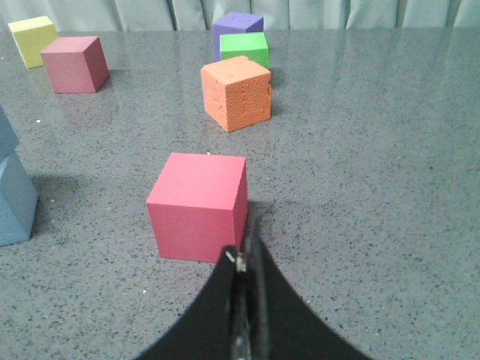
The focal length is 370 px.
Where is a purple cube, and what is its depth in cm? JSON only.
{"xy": [235, 22], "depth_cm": 56.3}
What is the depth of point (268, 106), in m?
0.44
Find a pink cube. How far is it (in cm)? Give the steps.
Position in the image: (73, 59)
Opposite edges: (48, 72), (104, 56)
Size in the image = √((104 - 48)² + (72 - 56)²) = 58 px
Physical size ≈ 7.9 cm
Distance = focal length · physical size / size in the image = 370 · 7.9 / 58 = 50.4 cm
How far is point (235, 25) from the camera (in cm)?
55.5
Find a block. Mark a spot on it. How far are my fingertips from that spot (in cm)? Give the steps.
Where the fingertips would meet: at (247, 272), depth ≈ 11.7 cm
Block: at (197, 202), depth ≈ 25.4 cm
Forward = object depth - fingertip depth = 25.4 - 11.7 = 13.7 cm
Right of the fingertips ≈ -3.0 cm
Down from the fingertips ≈ -1.1 cm
Distance = √(forward² + right² + down²) = √(13.7² + (-3.0)² + (-1.1)²) = 14.1 cm
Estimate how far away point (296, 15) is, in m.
0.70
